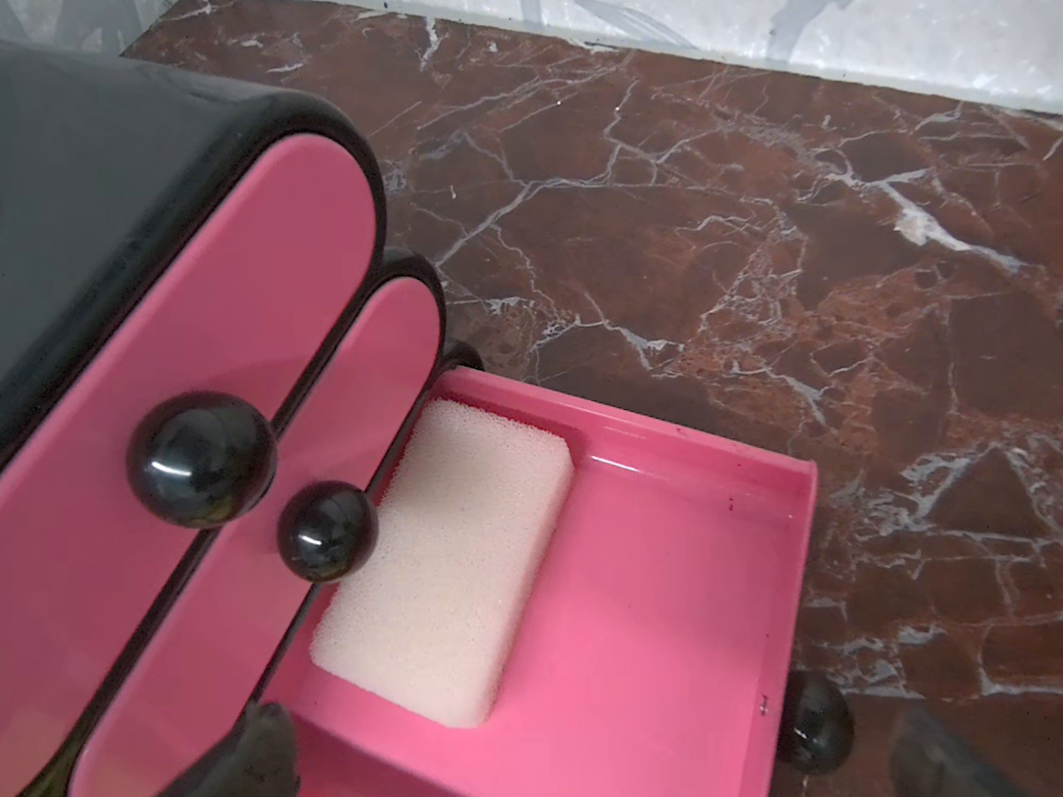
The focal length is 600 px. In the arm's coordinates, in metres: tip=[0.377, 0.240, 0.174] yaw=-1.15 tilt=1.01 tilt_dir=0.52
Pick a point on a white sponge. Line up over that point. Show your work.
White sponge: pixel (420, 619)
Where the gripper would land: (652, 756)
Gap right in the picture ≈ -0.085 m
Gap up in the picture ≈ 0.042 m
Picture right, in the arm's axes = (cos(yaw), sin(yaw)) = (cos(-1.15), sin(-1.15)) = (0.408, -0.913)
Picture up, in the arm's axes = (-sin(yaw), cos(yaw)) = (0.913, 0.408)
Move = gap right × picture right + gap up × picture up = -0.085 × (0.408, -0.913) + 0.042 × (0.913, 0.408) = (0.004, 0.095) m
Goal = tip + move = (0.377, 0.240) + (0.004, 0.095) = (0.381, 0.335) m
Distance to move = √(0.004² + 0.095²) = 0.095 m
Lined up already (within 0.02 m)? 0.095 ≥ 0.02, so no
